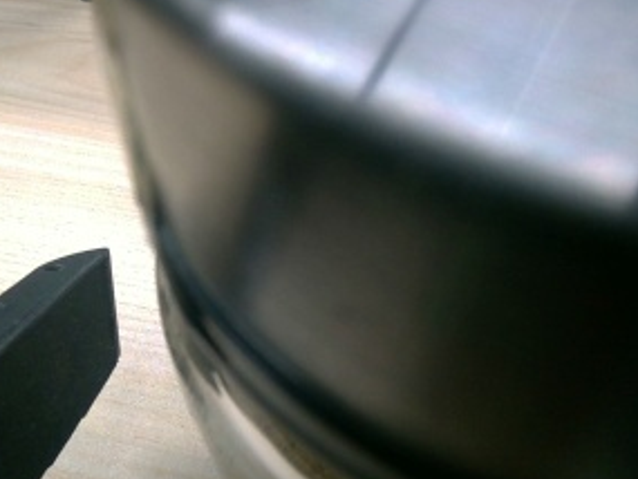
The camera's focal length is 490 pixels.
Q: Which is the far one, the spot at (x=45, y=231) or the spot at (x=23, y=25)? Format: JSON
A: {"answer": "spot at (x=23, y=25)"}
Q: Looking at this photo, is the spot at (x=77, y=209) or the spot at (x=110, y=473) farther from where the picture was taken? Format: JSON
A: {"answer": "spot at (x=77, y=209)"}
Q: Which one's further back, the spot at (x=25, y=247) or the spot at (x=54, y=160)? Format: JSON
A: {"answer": "spot at (x=54, y=160)"}
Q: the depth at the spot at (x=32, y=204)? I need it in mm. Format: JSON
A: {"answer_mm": 229}
